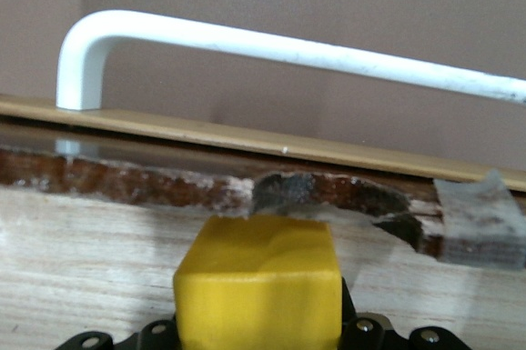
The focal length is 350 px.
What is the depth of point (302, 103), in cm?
24.8
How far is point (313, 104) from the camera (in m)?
0.249
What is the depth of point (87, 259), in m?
0.146
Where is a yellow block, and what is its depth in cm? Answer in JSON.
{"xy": [257, 279], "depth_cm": 10.2}
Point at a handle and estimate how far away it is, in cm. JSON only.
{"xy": [87, 45], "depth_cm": 9.8}
